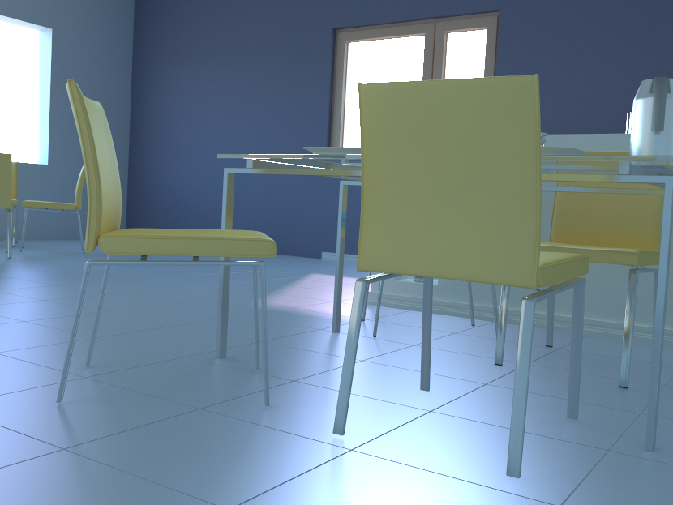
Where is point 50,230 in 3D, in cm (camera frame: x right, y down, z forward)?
(-273, -21, 677)

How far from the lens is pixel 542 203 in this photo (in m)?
3.00

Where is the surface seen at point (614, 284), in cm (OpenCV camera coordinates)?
(109, 12, 286)

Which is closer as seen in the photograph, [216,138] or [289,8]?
[289,8]

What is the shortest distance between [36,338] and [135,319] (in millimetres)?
477

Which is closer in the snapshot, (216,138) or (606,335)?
(606,335)

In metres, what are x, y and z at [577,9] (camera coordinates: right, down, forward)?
(1.68, -1.69, 5.04)

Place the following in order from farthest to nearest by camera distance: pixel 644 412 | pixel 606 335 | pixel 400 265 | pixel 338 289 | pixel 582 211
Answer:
pixel 606 335, pixel 338 289, pixel 582 211, pixel 644 412, pixel 400 265

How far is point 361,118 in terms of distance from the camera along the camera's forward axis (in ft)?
4.63

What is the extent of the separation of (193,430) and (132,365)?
58 centimetres

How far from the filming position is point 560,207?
2.48 metres

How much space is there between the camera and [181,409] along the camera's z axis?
5.12ft

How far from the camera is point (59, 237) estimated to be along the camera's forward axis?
6859 millimetres

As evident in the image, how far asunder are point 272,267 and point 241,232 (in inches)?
129

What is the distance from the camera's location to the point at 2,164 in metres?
4.69

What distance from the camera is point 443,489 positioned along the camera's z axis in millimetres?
1204

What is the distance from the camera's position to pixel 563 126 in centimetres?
511

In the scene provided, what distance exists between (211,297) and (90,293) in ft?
1.83

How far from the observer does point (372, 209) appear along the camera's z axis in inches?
56.4

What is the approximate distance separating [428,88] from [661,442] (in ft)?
2.94

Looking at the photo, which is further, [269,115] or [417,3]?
[269,115]

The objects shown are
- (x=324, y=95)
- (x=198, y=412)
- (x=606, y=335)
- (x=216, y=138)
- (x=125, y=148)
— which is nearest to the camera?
(x=198, y=412)

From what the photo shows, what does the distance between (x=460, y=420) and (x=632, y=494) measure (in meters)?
0.44
